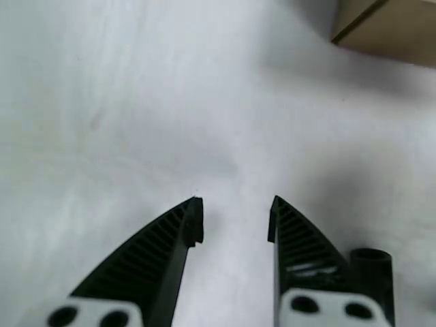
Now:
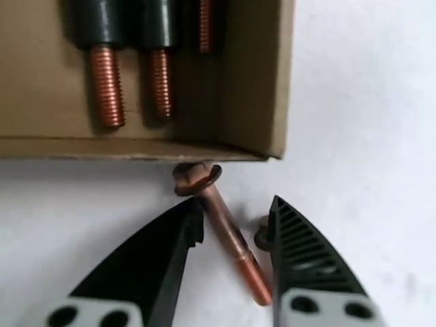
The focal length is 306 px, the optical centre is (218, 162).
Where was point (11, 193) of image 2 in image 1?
[428, 113]
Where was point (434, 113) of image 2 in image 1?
out of view
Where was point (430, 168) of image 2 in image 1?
out of view
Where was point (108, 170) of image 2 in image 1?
out of view
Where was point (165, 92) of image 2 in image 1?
out of view
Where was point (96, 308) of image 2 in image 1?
on the gripper
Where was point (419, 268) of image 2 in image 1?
out of view
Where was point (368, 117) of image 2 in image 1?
out of view
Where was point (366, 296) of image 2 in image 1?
on the gripper
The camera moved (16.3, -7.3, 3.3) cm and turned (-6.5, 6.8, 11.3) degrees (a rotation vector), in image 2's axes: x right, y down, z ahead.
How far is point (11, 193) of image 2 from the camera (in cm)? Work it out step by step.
In image 1: (428, 113)
Lens distortion: small
Corrected for the turn = (428, 113) rotated by (6.5, -6.8, -11.3) degrees = (368, 46)
Disparity in x = 368 - 11 = 357 px
Pixels from centre = 368 - 218 = 150 px
Depth = (focal length * move right - pixels from centre * move ahead) / disparity = (306 * 16.3 - 150 * 3.3) / 357 = (4987.8 - 495) / 357 = 4492.8 / 357 = 12.6 cm
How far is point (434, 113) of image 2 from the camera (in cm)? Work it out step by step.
In image 1: out of view, so can't triangulate
Depth by eye: about 15.4 cm
